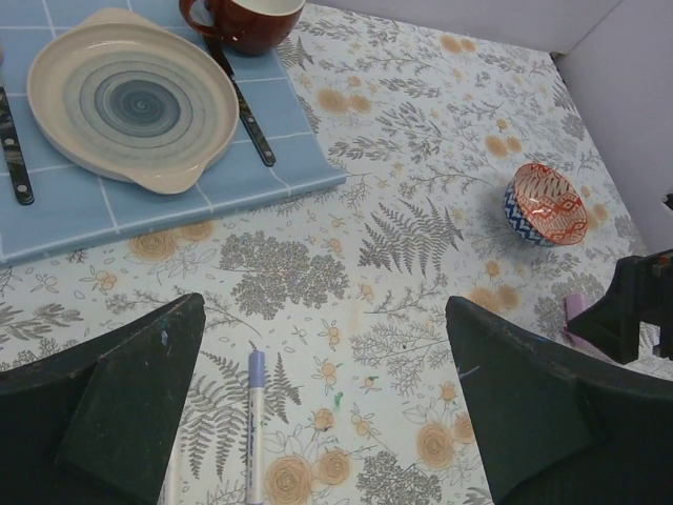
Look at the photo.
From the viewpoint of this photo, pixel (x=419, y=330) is 17 inches away.
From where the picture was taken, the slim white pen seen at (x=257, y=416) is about 13 inches away.
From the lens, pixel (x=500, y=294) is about 20 inches away.
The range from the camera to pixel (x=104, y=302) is 13 inches.
